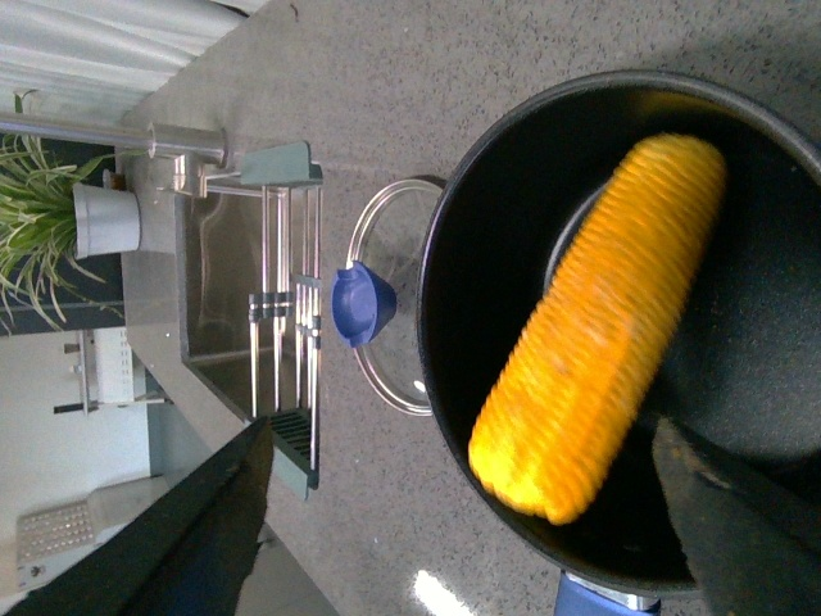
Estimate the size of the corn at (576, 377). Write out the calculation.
Physical size: about 14.8 cm
Opposite edges: (512, 506), (695, 139)
Apparent size = sqrt((695 - 512)^2 + (506 - 139)^2) = 410 px
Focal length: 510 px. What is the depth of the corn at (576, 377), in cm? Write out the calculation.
Depth = focal length * physical size / apparent size = 510 * 14.8 / 410 = 18.4 cm
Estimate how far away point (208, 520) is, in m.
0.073
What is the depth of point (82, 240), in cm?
110.1
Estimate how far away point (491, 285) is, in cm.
25.5
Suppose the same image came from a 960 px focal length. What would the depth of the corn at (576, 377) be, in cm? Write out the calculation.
Depth = focal length * physical size / apparent size = 960 * 14.8 / 410 = 34.7 cm
